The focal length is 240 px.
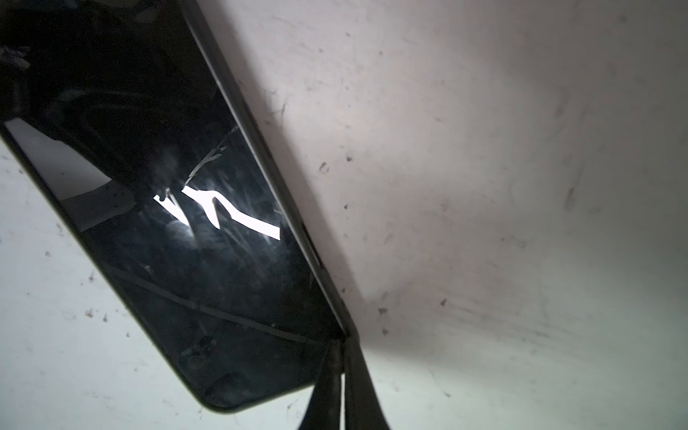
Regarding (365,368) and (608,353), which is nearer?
(365,368)

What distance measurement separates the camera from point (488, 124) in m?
0.08

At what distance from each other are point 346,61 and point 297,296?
0.256 ft

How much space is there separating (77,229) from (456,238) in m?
0.14

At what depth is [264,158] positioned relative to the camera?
0.264 feet

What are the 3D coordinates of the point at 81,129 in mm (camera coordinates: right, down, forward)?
(-82, -24, 76)

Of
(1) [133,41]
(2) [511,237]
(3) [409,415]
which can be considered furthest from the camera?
(3) [409,415]

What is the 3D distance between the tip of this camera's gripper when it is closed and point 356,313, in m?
0.01

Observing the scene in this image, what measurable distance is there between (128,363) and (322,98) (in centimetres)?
13.7

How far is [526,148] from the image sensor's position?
0.08m

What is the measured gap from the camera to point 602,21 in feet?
0.24

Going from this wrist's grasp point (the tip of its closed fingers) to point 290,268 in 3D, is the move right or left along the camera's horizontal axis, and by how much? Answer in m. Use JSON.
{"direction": "left", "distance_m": 0.018}

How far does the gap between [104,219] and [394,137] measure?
0.10m

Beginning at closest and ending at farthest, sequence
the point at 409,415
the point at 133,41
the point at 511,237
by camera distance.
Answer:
1. the point at 133,41
2. the point at 511,237
3. the point at 409,415

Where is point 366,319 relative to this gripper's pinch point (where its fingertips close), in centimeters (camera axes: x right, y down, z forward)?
(1.1, -0.8, 0.7)

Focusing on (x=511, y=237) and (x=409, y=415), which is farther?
(x=409, y=415)

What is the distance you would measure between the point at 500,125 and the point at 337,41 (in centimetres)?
5.9

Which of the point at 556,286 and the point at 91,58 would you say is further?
the point at 556,286

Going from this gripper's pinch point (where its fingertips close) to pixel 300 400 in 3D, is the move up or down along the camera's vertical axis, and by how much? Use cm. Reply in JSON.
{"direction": "down", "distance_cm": 3.3}

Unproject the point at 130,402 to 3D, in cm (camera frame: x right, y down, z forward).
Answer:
(-10.1, 8.5, 11.5)

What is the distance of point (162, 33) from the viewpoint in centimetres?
6.9

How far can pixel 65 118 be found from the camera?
0.07 metres

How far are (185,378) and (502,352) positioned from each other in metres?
0.14

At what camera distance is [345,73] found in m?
0.08

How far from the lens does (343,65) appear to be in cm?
7.6

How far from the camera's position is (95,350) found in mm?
107

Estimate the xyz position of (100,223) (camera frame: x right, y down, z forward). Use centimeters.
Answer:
(-8.4, 0.4, 8.4)
